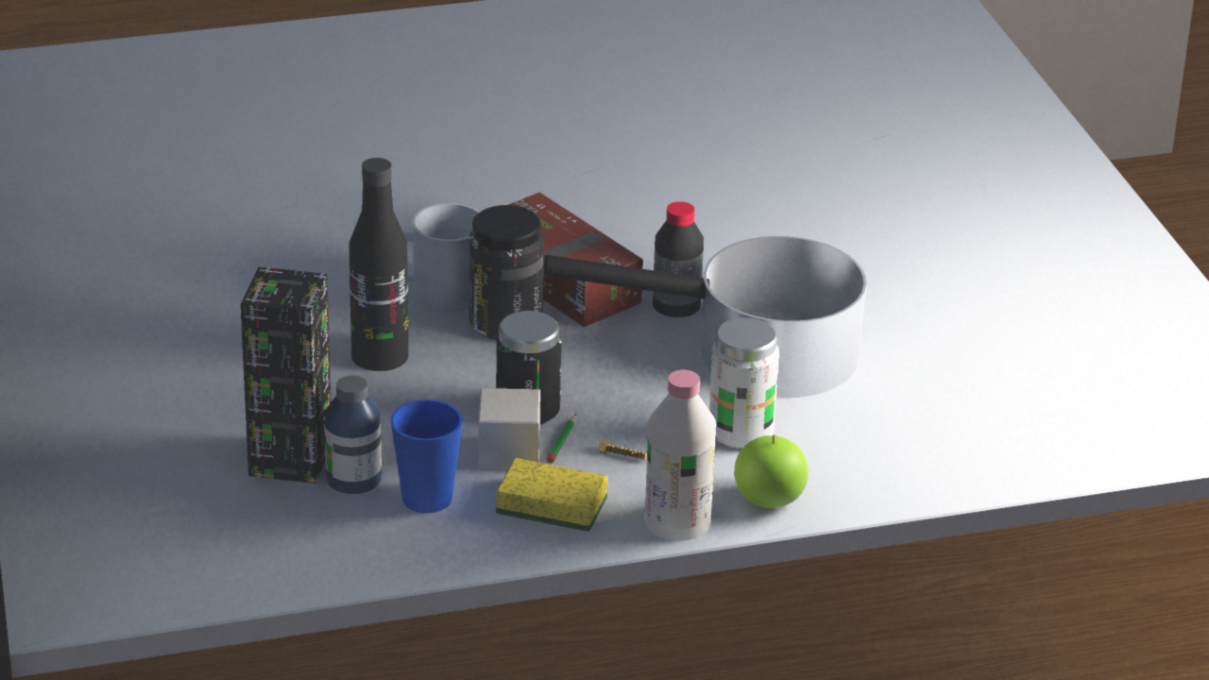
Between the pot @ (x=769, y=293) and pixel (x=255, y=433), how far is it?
0.61 meters
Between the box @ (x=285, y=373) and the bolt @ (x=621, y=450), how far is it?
0.35 meters
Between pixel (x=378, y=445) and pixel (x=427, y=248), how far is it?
0.33 meters
